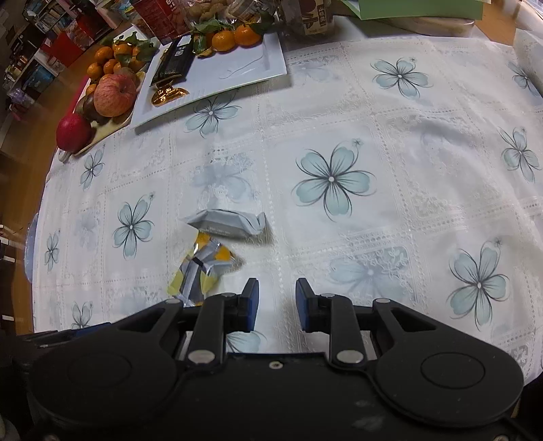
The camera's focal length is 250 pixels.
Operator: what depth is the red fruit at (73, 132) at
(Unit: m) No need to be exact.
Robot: The red fruit at (73, 132) lies at roughly 0.34 metres from the camera.
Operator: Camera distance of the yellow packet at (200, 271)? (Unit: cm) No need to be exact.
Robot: The range from the camera to the yellow packet at (200, 271) is 23 centimetres.
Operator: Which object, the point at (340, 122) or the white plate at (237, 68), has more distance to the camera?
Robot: Between the point at (340, 122) and the white plate at (237, 68), the object deeper in the scene is the white plate at (237, 68).
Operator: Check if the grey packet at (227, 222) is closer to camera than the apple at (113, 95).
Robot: yes
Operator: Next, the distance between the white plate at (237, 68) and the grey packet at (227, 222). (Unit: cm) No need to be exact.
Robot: Taking depth into account, the white plate at (237, 68) and the grey packet at (227, 222) are 25 centimetres apart.
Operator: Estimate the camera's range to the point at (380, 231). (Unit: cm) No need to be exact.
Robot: In camera coordinates, the point at (380, 231) has a depth of 22 centimetres.
